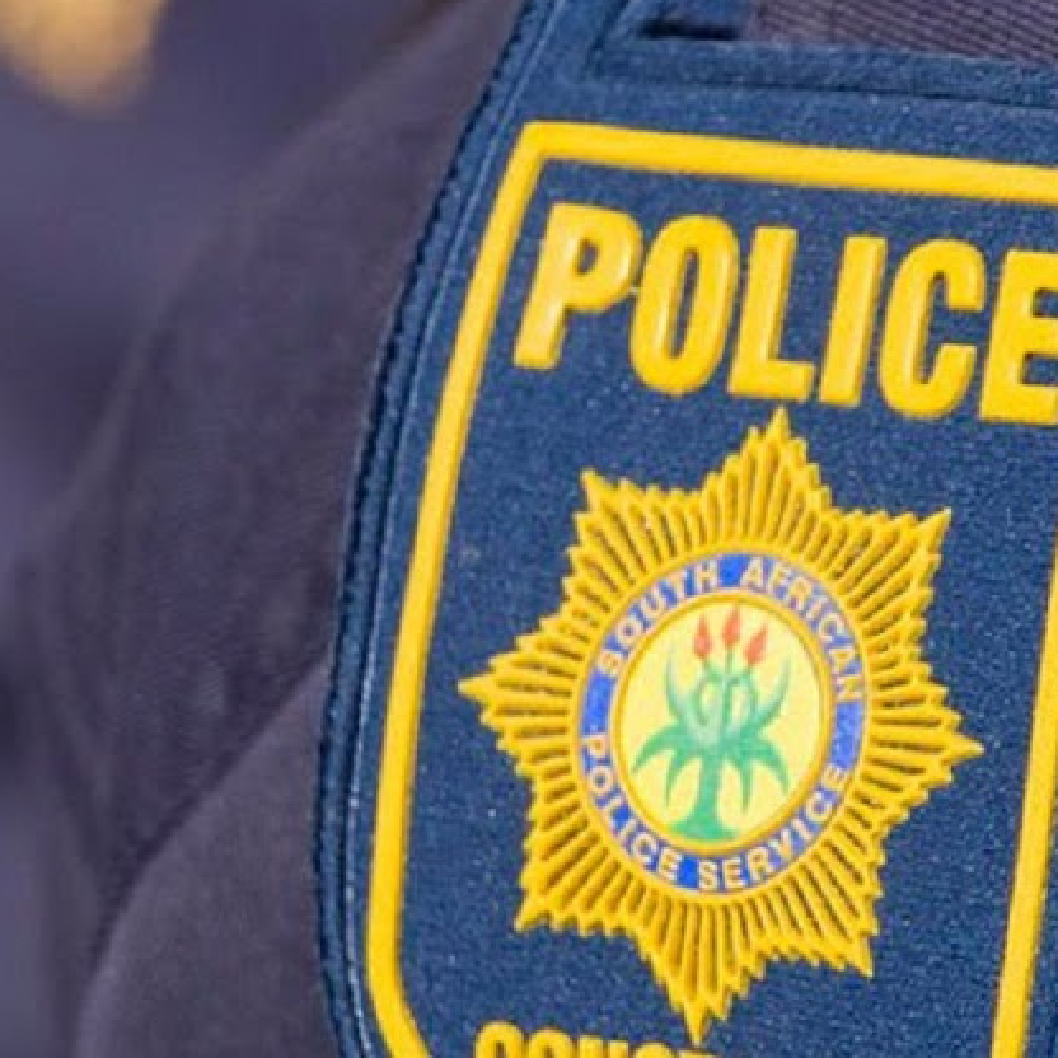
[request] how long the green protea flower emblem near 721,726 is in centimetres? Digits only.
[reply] 1.6
